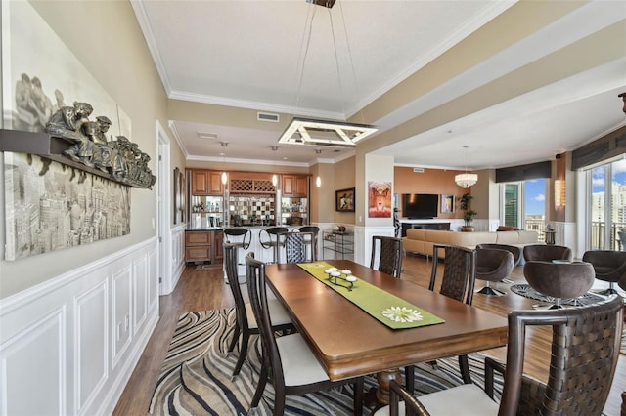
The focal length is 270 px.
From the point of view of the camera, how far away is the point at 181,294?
448 cm

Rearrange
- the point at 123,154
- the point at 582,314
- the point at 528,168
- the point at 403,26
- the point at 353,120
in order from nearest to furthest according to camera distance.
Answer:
1. the point at 582,314
2. the point at 123,154
3. the point at 403,26
4. the point at 353,120
5. the point at 528,168

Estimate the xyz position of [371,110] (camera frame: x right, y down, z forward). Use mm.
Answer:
(931, -1557, 4383)

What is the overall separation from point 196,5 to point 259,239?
4.41m

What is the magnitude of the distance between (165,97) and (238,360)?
3741mm

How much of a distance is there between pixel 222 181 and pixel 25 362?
6317mm

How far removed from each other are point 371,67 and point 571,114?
13.4 ft

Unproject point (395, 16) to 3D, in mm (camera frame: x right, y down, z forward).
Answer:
(780, -1814, 2586)

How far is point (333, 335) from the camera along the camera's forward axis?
1.33 meters

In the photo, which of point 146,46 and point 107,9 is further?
point 146,46

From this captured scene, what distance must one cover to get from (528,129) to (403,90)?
150 inches

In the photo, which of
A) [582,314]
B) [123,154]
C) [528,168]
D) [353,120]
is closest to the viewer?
[582,314]

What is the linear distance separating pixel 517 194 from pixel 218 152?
1023cm

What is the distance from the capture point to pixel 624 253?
4125 millimetres

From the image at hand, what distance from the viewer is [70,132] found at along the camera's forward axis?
1.16m

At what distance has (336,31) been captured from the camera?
111 inches

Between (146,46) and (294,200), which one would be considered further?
(294,200)

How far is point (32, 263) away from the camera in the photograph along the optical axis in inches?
43.2

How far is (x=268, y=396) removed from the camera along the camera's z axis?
2035mm

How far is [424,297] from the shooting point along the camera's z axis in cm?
193

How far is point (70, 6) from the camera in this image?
4.64 feet

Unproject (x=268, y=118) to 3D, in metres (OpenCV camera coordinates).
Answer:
(-0.77, -1.55, 4.74)

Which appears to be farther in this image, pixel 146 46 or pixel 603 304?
pixel 146 46
